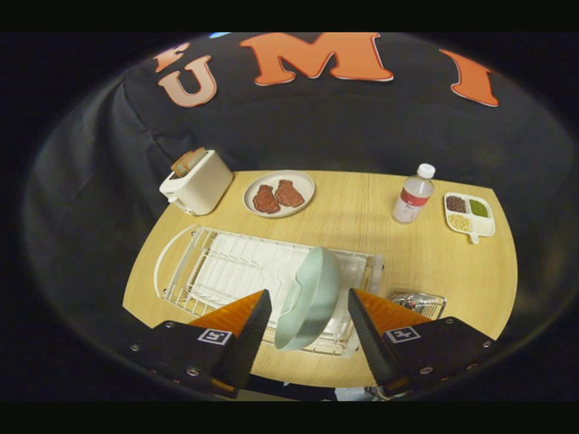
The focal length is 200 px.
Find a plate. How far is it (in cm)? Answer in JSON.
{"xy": [301, 179], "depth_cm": 52.9}
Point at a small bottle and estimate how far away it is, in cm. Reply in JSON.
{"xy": [420, 187], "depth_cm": 30.6}
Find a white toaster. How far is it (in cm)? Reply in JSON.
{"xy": [194, 191], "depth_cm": 46.1}
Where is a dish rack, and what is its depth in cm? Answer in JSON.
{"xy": [234, 264], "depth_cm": 43.4}
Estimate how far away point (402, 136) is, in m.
0.43
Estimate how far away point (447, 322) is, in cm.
6.9
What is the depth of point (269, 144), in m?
0.57
